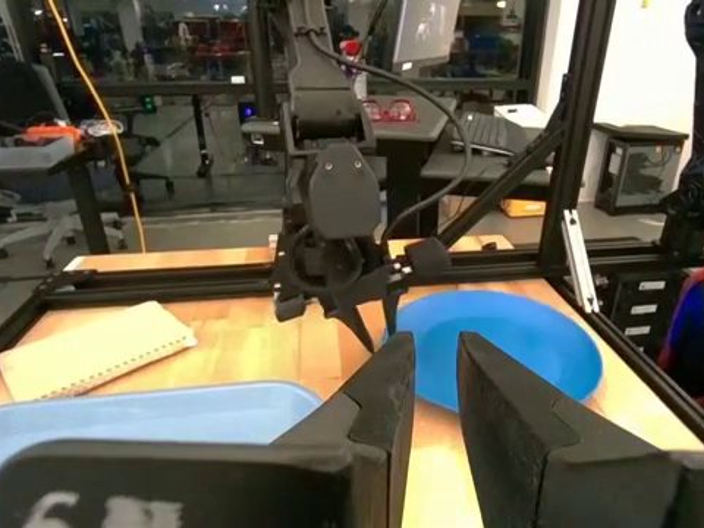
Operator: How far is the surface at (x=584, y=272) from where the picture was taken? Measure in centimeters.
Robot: 66.8 cm
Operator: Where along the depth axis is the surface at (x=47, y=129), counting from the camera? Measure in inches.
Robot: 74.2 in
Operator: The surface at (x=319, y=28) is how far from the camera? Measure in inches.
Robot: 19.2 in
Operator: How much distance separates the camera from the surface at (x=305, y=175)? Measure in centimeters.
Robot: 42.5 cm
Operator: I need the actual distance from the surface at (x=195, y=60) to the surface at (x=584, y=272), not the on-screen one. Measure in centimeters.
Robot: 349.0 cm
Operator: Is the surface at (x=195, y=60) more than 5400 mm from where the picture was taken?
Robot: no
